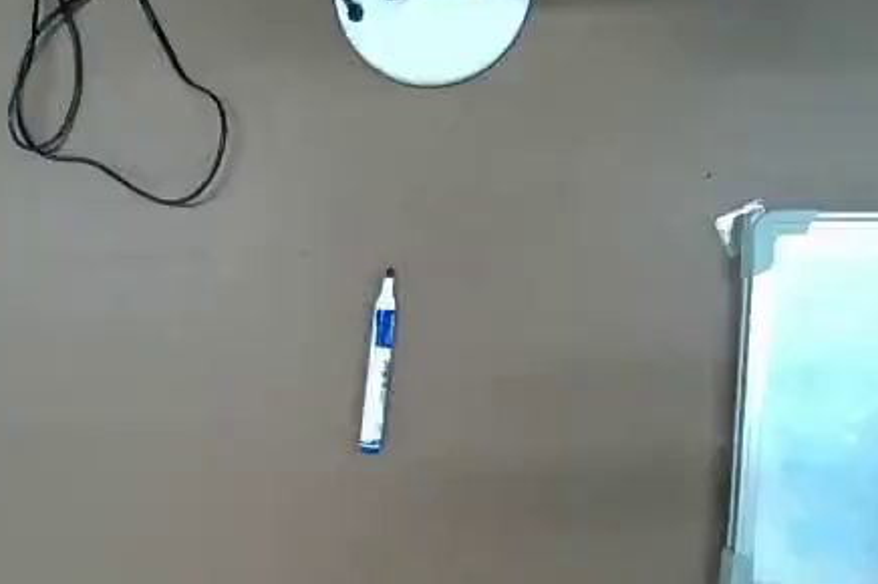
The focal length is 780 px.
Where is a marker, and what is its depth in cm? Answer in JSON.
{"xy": [385, 305], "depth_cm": 57.5}
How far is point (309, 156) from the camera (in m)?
0.58
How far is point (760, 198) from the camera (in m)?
0.56
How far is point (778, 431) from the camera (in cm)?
57.2
